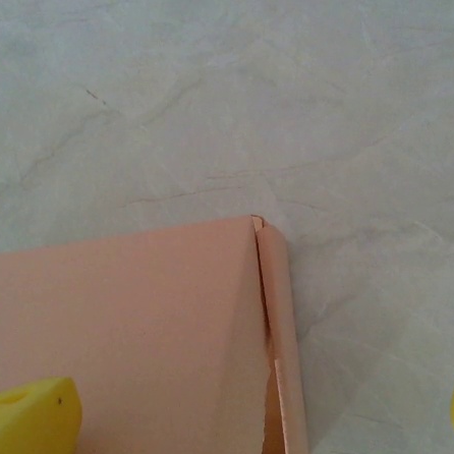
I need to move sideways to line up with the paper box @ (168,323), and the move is 0.03 metres left.
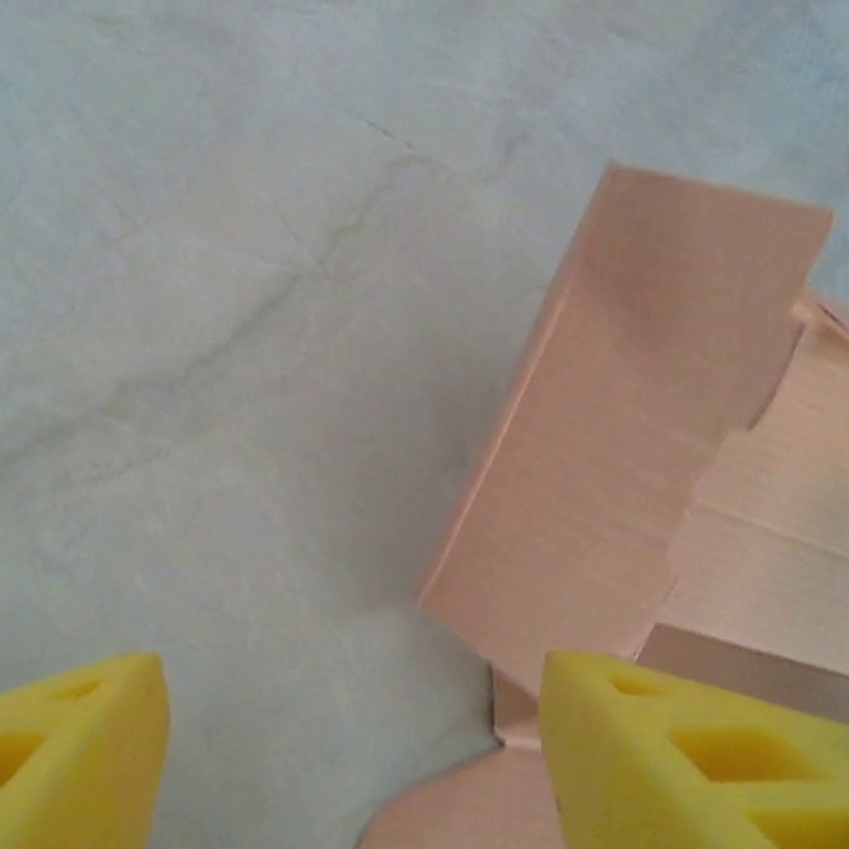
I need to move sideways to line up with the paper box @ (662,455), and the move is 0.06 metres right.
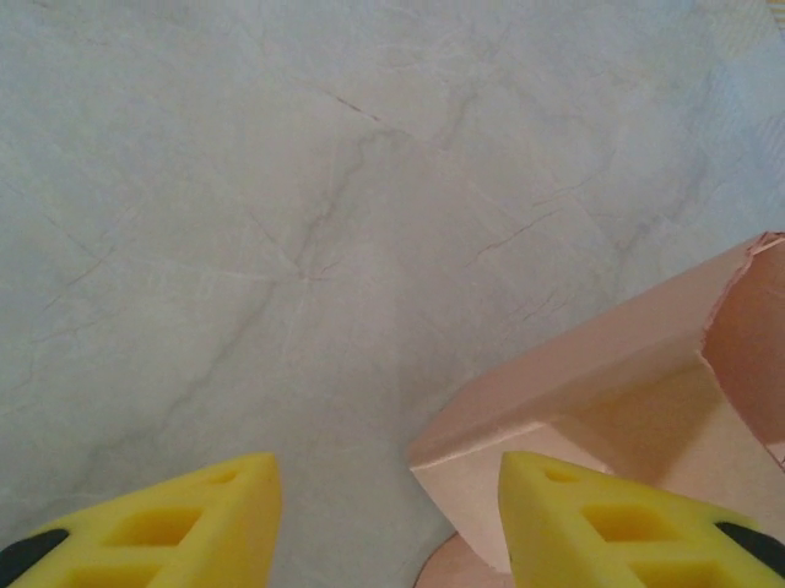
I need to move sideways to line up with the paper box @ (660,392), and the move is 0.05 metres right.
